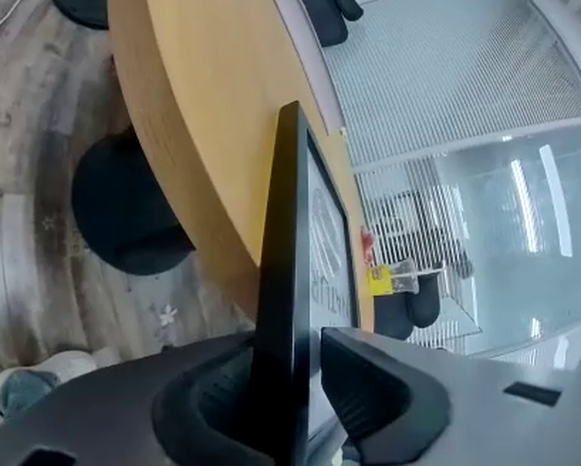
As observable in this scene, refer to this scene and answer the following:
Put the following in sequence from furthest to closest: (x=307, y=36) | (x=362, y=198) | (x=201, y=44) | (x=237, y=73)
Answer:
(x=362, y=198)
(x=307, y=36)
(x=237, y=73)
(x=201, y=44)

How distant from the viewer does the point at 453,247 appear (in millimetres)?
873

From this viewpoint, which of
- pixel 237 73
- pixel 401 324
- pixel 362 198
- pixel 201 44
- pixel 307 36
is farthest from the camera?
pixel 362 198

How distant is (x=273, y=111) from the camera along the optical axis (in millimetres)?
129

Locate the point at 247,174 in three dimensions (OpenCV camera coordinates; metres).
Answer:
(-0.018, -0.024, 0.086)

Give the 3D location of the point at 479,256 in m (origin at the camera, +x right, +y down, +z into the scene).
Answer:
(0.910, 0.123, 0.830)

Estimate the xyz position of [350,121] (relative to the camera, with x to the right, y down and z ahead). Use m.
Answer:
(0.306, -0.575, 1.000)

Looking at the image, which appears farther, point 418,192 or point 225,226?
point 418,192

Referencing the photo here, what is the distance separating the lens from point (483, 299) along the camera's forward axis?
32.60 inches

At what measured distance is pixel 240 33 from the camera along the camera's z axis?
10.3 centimetres

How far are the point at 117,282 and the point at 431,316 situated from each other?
122.4cm

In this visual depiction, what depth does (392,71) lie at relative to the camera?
2.954 feet

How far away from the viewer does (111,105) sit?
0.638 meters

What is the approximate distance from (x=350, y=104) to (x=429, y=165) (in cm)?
51.6

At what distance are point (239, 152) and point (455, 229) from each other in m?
1.124

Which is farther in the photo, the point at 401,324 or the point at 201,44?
the point at 401,324

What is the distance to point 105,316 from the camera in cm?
55.2

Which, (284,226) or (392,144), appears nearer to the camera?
(284,226)

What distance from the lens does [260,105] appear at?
0.365ft

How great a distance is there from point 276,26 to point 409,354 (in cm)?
33.0

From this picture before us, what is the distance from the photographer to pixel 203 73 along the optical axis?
0.068m

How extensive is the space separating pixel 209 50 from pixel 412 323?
1.079 metres

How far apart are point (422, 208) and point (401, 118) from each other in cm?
45.9
